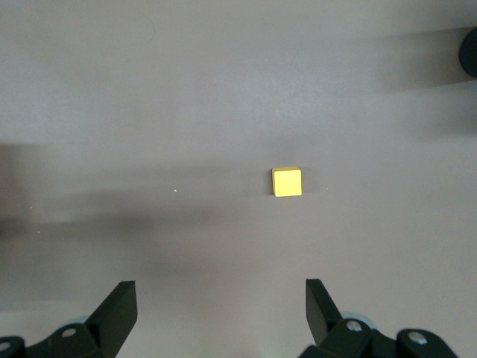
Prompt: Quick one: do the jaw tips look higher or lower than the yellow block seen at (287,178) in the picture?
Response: Lower.

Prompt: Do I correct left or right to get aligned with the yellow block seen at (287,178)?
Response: Right.

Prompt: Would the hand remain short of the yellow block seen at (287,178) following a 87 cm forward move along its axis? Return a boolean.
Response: False

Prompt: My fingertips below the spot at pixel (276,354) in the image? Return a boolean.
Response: False.

